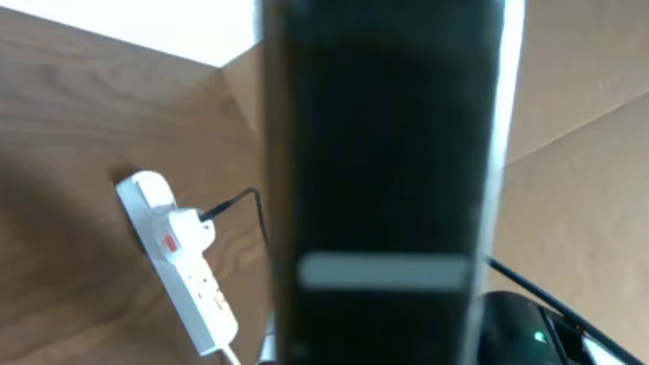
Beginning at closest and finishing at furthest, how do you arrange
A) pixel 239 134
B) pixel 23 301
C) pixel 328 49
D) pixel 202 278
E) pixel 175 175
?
pixel 328 49 → pixel 23 301 → pixel 202 278 → pixel 175 175 → pixel 239 134

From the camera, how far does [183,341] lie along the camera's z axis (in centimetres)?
55.5

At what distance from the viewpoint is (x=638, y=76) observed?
2.633 feet

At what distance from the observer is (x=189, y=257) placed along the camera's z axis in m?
0.573

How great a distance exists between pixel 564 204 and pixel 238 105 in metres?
0.617

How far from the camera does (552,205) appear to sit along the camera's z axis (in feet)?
2.828

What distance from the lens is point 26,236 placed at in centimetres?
44.6

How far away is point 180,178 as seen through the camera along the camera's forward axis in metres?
0.703

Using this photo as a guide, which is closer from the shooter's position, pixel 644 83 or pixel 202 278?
pixel 202 278

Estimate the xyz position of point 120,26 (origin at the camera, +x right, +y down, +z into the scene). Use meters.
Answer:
(-0.276, -0.212, 0.722)

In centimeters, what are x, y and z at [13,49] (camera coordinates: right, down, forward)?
(-31.0, -13.4, 53.9)

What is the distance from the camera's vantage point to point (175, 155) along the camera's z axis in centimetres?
71.8

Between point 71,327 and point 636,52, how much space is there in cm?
85.7

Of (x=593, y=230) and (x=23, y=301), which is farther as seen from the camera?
(x=593, y=230)

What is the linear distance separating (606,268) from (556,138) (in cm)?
23.2

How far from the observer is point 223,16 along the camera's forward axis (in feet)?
2.829

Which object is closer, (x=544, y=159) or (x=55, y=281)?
(x=55, y=281)

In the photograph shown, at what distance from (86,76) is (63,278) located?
0.269 meters

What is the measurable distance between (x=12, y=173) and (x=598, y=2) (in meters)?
0.843

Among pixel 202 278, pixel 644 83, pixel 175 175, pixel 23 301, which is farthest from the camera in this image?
pixel 644 83

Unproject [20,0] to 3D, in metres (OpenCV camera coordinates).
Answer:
(-0.323, -0.194, 0.570)

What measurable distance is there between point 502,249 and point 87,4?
0.724 metres

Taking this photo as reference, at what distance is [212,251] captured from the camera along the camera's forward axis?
0.688 m
